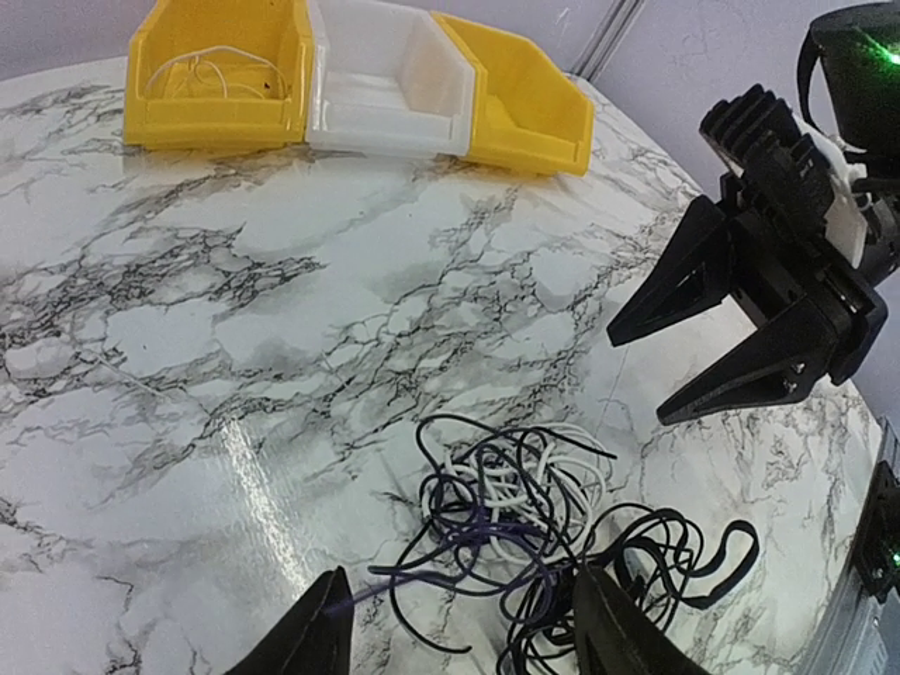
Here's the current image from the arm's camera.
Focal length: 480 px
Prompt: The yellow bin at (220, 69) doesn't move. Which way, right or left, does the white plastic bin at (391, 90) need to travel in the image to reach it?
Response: Left.

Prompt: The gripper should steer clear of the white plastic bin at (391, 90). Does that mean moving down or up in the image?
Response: Down.

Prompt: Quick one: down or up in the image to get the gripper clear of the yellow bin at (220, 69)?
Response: Down.

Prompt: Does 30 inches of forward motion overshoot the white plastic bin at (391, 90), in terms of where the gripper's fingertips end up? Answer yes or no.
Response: Yes.

